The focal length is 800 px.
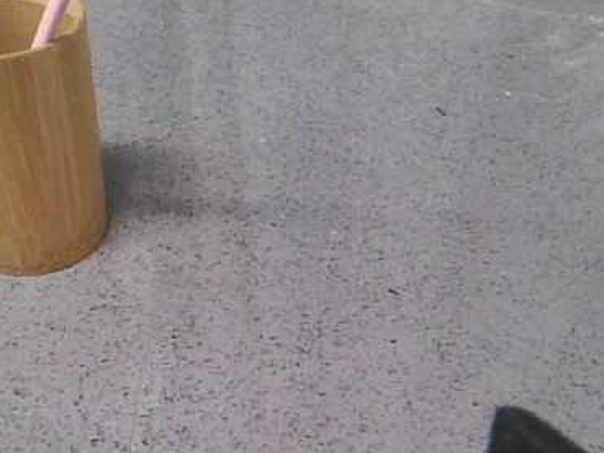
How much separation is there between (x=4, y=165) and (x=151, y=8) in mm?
306

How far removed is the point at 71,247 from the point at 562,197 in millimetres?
285

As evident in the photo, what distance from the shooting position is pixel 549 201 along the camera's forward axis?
487 mm

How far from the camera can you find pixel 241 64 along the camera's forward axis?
22.76 inches

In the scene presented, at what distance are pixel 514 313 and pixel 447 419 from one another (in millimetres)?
79

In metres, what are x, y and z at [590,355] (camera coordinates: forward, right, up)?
(0.402, 0.137, -0.062)

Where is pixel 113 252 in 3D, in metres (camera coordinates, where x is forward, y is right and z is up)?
(0.426, -0.101, -0.014)

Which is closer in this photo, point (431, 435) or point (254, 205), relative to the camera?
point (431, 435)

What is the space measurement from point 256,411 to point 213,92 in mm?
261

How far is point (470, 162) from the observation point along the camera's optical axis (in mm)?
510

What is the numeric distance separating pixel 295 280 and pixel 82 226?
11.4cm

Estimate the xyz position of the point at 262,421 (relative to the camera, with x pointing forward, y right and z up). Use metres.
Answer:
(0.356, -0.017, -0.087)

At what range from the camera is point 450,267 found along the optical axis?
1.441 feet

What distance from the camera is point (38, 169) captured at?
1.196ft

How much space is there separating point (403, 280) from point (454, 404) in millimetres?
79

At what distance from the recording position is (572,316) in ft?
1.377

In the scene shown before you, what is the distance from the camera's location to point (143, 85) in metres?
0.550

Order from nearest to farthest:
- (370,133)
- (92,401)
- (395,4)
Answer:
1. (92,401)
2. (370,133)
3. (395,4)

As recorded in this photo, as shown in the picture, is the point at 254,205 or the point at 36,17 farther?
the point at 254,205

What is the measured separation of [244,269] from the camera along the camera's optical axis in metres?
0.426

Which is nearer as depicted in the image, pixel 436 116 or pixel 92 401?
pixel 92 401

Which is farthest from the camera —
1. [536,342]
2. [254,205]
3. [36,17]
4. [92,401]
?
[254,205]

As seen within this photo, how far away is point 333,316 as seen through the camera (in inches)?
15.99
